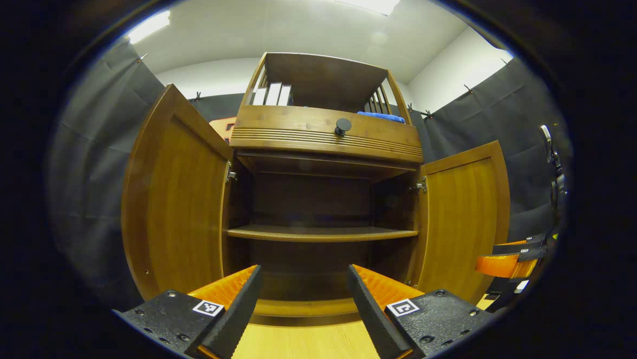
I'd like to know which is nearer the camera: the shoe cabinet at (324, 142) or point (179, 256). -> point (179, 256)
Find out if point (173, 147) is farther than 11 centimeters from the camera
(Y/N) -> Y
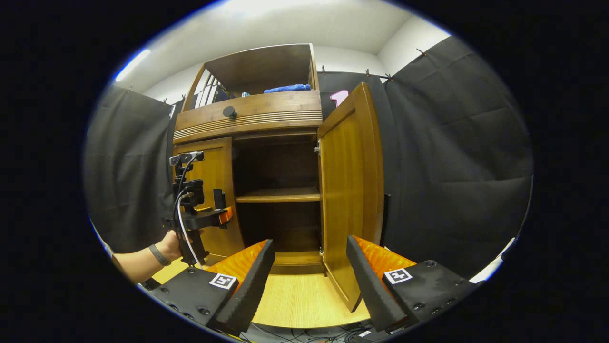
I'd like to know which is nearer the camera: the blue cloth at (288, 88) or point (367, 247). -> point (367, 247)
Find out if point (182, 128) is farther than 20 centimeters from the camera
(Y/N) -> Y
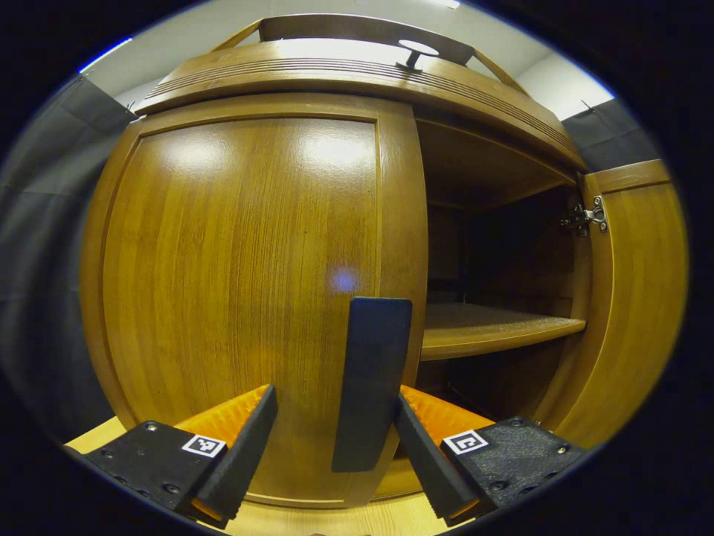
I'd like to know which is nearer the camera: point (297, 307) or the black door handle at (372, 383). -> the black door handle at (372, 383)
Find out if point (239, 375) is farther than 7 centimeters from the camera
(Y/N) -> Y
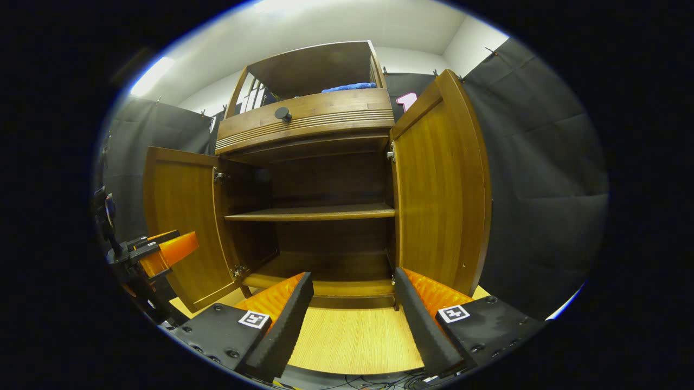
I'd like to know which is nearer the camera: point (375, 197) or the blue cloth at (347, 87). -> the blue cloth at (347, 87)
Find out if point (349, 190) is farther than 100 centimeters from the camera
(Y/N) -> N
